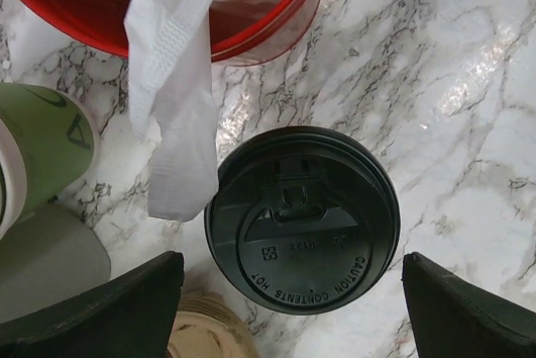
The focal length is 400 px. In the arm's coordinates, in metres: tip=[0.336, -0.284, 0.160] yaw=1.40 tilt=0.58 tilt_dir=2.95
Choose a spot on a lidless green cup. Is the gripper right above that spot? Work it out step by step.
Lidless green cup: pixel (32, 153)
Spot straight below the gripper: (293, 233)
Offset right in the picture ≈ -0.128 m
Offset up in the picture ≈ 0.032 m
Picture right, in the arm's axes = (cos(yaw), sin(yaw)) = (cos(1.40), sin(1.40)) = (0.170, 0.985)
Picture up, in the arm's axes = (-sin(yaw), cos(yaw)) = (-0.985, 0.170)
Move = offset right × picture right + offset up × picture up = -0.128 × (0.170, 0.985) + 0.032 × (-0.985, 0.170) = (-0.053, -0.121) m
Target = tip + move = (0.336, -0.284) + (-0.053, -0.121) = (0.283, -0.405) m
Length of the move = √((-0.053)² + (-0.121)²) = 0.132 m
Lined up (within 0.02 m)? 0.132 ≥ 0.02, so no
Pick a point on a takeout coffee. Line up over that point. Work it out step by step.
Takeout coffee: pixel (303, 220)
Spot straight below the gripper: (293, 233)
Offset right in the picture ≈ 0.004 m
Offset up in the picture ≈ 0.006 m
Picture right, in the arm's axes = (cos(yaw), sin(yaw)) = (cos(1.40), sin(1.40)) = (0.170, 0.985)
Picture up, in the arm's axes = (-sin(yaw), cos(yaw)) = (-0.985, 0.170)
Move = offset right × picture right + offset up × picture up = 0.004 × (0.170, 0.985) + 0.006 × (-0.985, 0.170) = (-0.005, 0.005) m
Target = tip + move = (0.336, -0.284) + (-0.005, 0.005) = (0.331, -0.279) m
Length of the move = √((-0.005)² + 0.005²) = 0.007 m
Lined up to begin with (within 0.02 m)? 0.007 < 0.02, so yes
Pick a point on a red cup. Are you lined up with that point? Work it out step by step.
Red cup: pixel (251, 36)
Spot straight below the gripper: (293, 233)
Offset right in the picture ≈ -0.010 m
Offset up in the picture ≈ 0.075 m
Picture right, in the arm's axes = (cos(yaw), sin(yaw)) = (cos(1.40), sin(1.40)) = (0.170, 0.985)
Picture up, in the arm's axes = (-sin(yaw), cos(yaw)) = (-0.985, 0.170)
Move = offset right × picture right + offset up × picture up = -0.010 × (0.170, 0.985) + 0.075 × (-0.985, 0.170) = (-0.076, 0.003) m
Target = tip + move = (0.336, -0.284) + (-0.076, 0.003) = (0.260, -0.281) m
Length of the move = √((-0.076)² + 0.003²) = 0.076 m
Lined up (within 0.02 m)? 0.076 ≥ 0.02, so no
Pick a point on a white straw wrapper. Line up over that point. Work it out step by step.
White straw wrapper: pixel (176, 110)
Spot straight below the gripper: (293, 233)
Offset right in the picture ≈ -0.023 m
Offset up in the picture ≈ 0.056 m
Picture right, in the arm's axes = (cos(yaw), sin(yaw)) = (cos(1.40), sin(1.40)) = (0.170, 0.985)
Picture up, in the arm's axes = (-sin(yaw), cos(yaw)) = (-0.985, 0.170)
Move = offset right × picture right + offset up × picture up = -0.023 × (0.170, 0.985) + 0.056 × (-0.985, 0.170) = (-0.059, -0.013) m
Target = tip + move = (0.336, -0.284) + (-0.059, -0.013) = (0.277, -0.297) m
Length of the move = √((-0.059)² + (-0.013)²) = 0.060 m
Lined up to begin with (within 0.02 m)? 0.060 ≥ 0.02, so no
